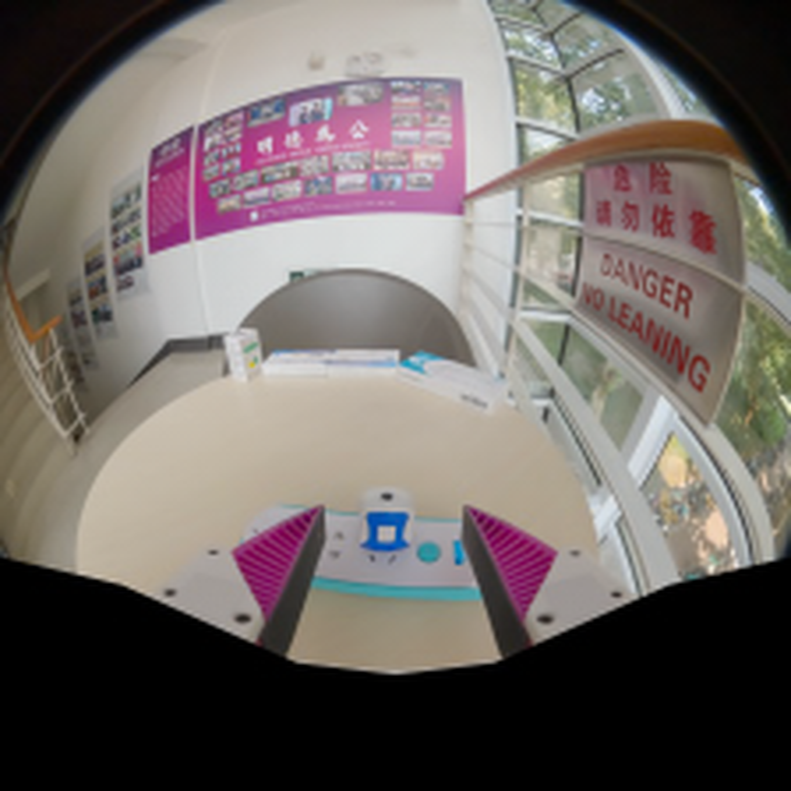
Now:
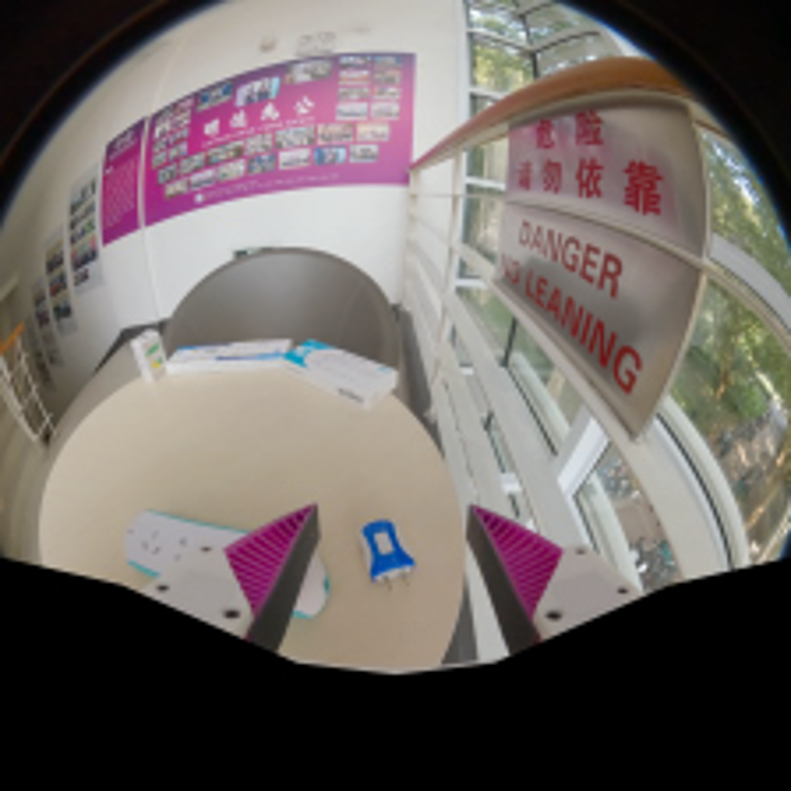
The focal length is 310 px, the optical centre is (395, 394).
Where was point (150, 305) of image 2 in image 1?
[199, 319]
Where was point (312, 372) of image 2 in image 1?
[432, 379]
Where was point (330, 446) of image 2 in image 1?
[464, 444]
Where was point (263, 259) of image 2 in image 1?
[336, 278]
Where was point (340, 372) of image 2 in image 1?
[460, 380]
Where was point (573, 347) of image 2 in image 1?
[653, 361]
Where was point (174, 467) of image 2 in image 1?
[296, 462]
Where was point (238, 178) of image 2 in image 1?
[294, 199]
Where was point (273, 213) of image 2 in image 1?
[331, 237]
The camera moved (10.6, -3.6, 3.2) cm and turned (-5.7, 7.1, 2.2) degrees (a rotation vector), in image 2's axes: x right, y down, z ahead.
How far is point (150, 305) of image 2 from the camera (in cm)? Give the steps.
Same point in image 1: (199, 319)
Lens distortion: too large to triangulate
Estimated depth ~ 203.9 cm
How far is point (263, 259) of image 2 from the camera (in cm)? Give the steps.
Same point in image 1: (336, 278)
Lens distortion: too large to triangulate
Estimated depth ~ 94.5 cm
